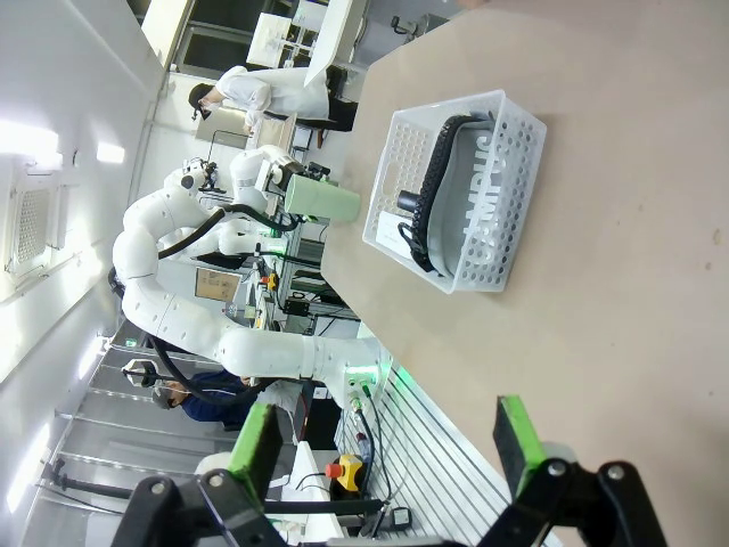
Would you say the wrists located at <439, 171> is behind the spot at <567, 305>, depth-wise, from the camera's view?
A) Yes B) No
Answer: A)
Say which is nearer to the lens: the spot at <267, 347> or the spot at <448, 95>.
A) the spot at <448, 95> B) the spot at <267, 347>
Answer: A)
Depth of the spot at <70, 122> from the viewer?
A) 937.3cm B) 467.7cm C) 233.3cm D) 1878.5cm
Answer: C)
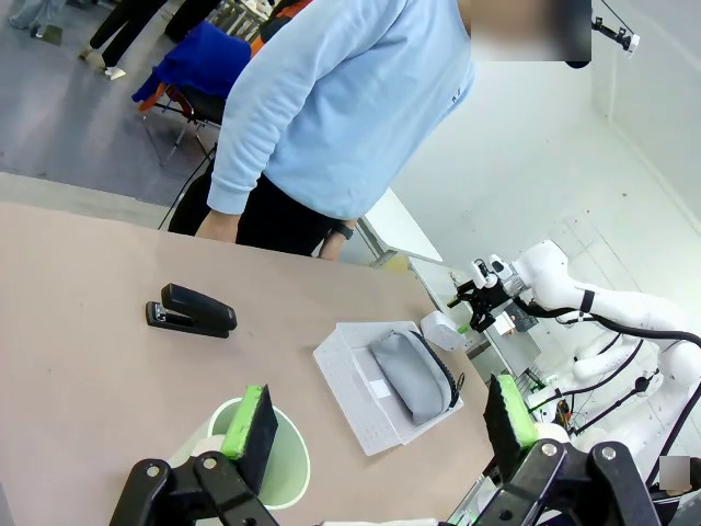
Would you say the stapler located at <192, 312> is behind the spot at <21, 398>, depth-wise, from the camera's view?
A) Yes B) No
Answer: A)
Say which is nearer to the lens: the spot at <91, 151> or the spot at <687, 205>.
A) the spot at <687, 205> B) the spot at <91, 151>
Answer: B)
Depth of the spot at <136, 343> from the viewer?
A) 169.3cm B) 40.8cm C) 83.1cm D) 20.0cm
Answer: B)
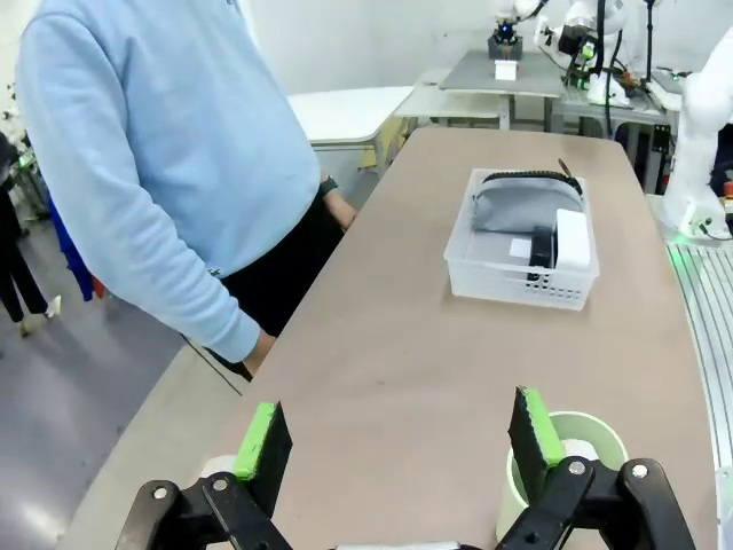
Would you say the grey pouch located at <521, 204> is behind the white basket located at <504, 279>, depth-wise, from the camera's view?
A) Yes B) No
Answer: A)
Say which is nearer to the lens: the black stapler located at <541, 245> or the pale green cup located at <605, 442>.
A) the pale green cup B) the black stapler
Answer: A)
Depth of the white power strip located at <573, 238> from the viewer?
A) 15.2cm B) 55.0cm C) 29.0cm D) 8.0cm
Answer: B)
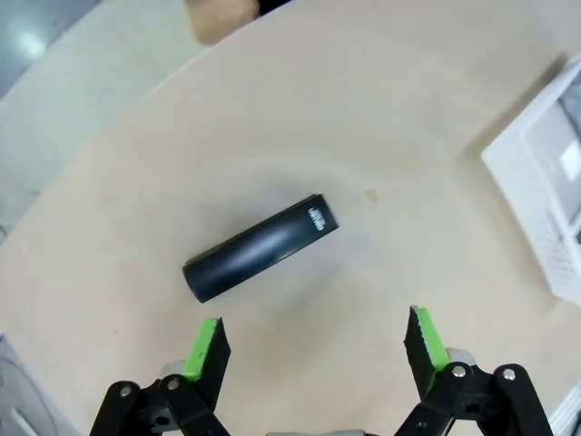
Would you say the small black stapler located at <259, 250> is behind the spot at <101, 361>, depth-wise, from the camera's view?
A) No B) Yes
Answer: A)
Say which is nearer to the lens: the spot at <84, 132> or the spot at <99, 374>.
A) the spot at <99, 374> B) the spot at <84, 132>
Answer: A)
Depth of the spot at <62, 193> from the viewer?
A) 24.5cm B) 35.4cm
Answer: A)
